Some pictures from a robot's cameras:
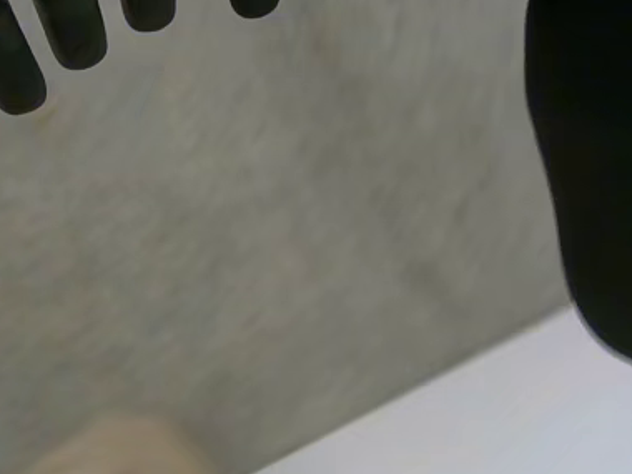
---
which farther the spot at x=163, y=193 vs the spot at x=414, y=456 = the spot at x=163, y=193
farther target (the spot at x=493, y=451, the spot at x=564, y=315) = the spot at x=564, y=315
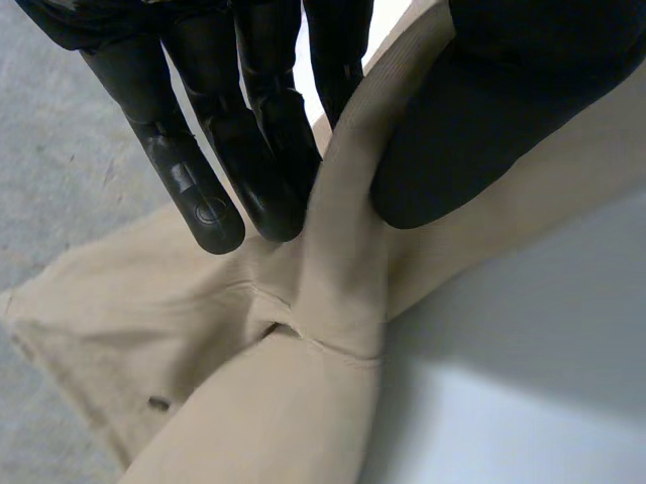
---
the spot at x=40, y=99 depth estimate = 42.0 centimeters
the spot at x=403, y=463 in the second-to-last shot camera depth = 52.3 centimeters
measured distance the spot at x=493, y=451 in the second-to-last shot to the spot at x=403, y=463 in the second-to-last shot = 7.8 centimeters
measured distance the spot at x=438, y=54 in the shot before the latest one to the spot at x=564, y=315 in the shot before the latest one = 28.8 centimeters
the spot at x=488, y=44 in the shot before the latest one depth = 68.6 centimeters
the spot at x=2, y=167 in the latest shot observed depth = 40.4 centimeters
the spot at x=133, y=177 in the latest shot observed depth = 46.3 centimeters
